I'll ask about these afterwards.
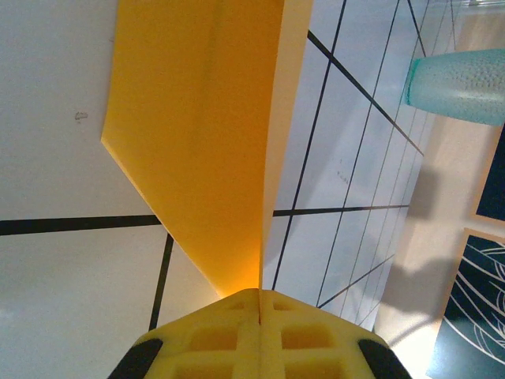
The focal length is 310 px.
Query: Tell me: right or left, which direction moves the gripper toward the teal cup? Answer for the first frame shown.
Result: right
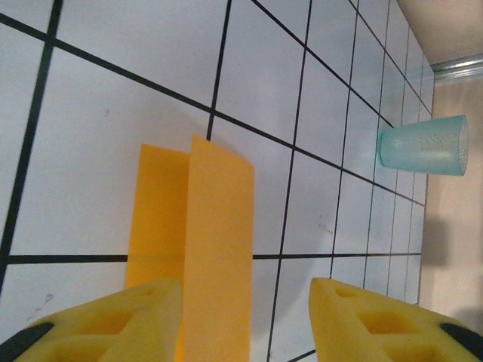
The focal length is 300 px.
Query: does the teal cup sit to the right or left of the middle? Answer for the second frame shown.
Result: right
